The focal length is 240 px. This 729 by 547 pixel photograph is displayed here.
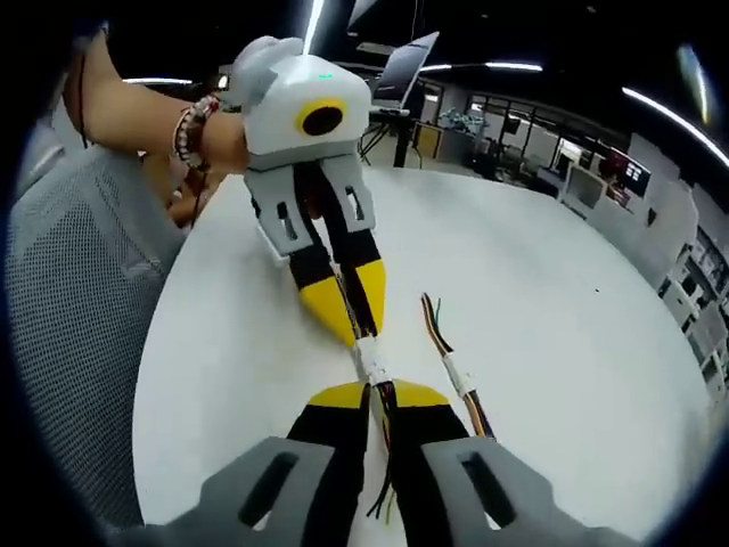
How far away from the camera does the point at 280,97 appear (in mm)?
90

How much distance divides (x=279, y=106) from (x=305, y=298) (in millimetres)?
110

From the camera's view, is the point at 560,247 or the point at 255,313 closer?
the point at 255,313

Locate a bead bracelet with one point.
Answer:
[195,127]

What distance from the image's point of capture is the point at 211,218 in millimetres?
280

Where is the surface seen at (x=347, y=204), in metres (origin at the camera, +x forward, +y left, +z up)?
(0.158, 0.017, 0.049)

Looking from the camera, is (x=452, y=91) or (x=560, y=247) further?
(x=452, y=91)

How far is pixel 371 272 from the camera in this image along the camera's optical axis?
0.522 feet

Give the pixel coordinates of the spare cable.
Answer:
[456, 372]

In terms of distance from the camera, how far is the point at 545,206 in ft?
2.05

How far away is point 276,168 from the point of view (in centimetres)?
13.8

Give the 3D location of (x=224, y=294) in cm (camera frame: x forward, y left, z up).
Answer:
(18.4, 13.1, -1.5)

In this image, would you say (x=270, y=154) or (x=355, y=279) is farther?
(x=355, y=279)

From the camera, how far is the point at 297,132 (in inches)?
4.37

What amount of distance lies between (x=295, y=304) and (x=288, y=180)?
0.10m

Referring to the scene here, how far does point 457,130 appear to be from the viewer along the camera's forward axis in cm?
436.5

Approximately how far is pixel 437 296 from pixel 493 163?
5017 mm

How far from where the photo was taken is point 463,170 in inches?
166.07

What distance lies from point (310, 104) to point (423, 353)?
17.7 cm
